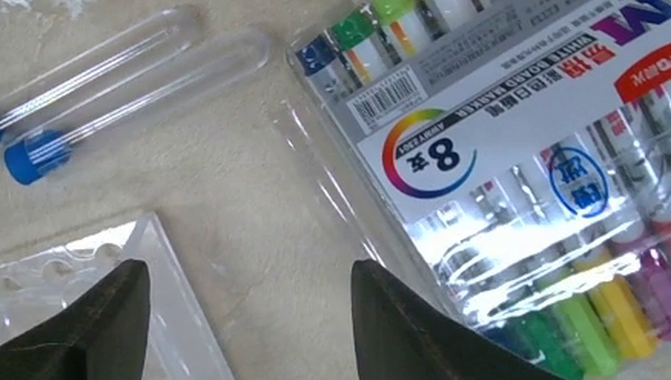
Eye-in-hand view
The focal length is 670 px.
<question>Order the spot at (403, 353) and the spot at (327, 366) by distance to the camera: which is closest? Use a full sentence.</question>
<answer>Depth-wise, of the spot at (403, 353) and the spot at (327, 366), the nearer is the spot at (403, 353).</answer>
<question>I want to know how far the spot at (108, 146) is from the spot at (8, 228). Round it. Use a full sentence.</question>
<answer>A straight line from the spot at (108, 146) to the spot at (8, 228) would be 5 cm long.</answer>
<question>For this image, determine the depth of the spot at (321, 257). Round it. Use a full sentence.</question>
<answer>The spot at (321, 257) is at a depth of 22 cm.</answer>
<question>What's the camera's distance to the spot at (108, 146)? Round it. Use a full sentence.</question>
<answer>In camera coordinates, the spot at (108, 146) has a depth of 20 cm.</answer>
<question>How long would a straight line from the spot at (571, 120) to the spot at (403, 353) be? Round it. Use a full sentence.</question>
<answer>The spot at (571, 120) and the spot at (403, 353) are 11 cm apart.</answer>
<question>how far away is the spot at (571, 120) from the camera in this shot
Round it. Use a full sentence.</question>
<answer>Along the camera's viewing axis, the spot at (571, 120) is 19 cm out.</answer>
